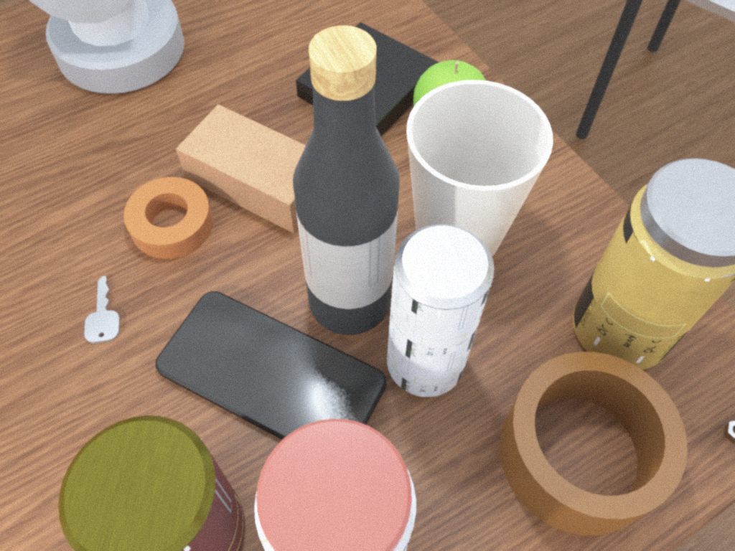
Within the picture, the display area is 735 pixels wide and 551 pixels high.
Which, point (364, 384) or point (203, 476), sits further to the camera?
point (364, 384)

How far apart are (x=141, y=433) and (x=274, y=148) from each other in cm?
26.0

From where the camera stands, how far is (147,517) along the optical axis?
0.326 m

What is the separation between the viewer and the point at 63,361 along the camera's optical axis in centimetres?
48.4

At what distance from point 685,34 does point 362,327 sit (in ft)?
5.736

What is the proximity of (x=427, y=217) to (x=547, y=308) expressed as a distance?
11.4 centimetres

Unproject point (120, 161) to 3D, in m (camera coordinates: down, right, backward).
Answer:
(-0.093, -0.203, -0.575)

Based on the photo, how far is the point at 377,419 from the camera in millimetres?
465

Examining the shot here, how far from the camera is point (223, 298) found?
501 millimetres

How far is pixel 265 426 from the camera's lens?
45.4 centimetres

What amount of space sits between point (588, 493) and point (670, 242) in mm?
147

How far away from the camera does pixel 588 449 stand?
456mm

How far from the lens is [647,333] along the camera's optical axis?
0.430m

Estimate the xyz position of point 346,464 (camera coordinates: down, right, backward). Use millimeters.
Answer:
(85, -10, -315)

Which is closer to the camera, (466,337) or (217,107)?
(466,337)

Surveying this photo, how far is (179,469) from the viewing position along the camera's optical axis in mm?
337

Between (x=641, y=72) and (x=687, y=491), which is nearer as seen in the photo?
(x=687, y=491)

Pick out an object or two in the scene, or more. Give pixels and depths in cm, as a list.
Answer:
- cup (475, 153): 51.2 cm
- box (244, 164): 52.6 cm
